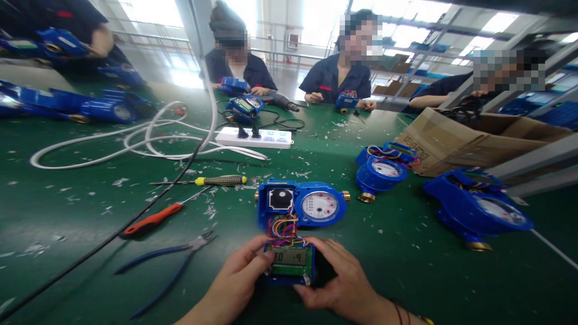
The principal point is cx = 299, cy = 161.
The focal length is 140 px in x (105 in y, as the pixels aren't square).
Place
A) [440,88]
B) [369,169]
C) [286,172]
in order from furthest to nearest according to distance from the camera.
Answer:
[440,88]
[286,172]
[369,169]

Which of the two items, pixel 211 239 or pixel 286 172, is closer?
pixel 211 239

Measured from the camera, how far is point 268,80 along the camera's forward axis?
102.3 centimetres

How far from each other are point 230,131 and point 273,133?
13.9 cm

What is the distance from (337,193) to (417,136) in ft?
1.420

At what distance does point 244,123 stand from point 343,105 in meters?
0.531

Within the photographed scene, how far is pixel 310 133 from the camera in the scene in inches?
22.66

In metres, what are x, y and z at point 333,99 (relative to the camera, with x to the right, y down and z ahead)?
(0.248, -0.601, 1.018)

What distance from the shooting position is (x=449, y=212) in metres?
0.285

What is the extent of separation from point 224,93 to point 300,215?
3.153 feet

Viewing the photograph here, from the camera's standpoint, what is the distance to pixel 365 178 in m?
0.333

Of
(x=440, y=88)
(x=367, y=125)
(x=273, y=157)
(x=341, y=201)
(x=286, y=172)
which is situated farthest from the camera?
(x=440, y=88)

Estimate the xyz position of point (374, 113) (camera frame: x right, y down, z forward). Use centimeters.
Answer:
(49.3, -41.8, 91.1)

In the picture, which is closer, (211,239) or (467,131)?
(211,239)

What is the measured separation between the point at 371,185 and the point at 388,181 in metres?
0.051

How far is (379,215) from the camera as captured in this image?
12.40 inches

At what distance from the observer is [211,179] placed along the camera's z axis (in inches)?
12.44

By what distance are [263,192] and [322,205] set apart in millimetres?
104

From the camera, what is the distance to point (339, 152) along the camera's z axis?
49.3 cm

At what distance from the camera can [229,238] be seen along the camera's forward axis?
245mm

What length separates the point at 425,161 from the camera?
41.8 cm

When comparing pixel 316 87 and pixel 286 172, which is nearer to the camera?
pixel 286 172

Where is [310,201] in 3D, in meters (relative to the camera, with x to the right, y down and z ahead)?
(0.020, 0.090, 0.236)
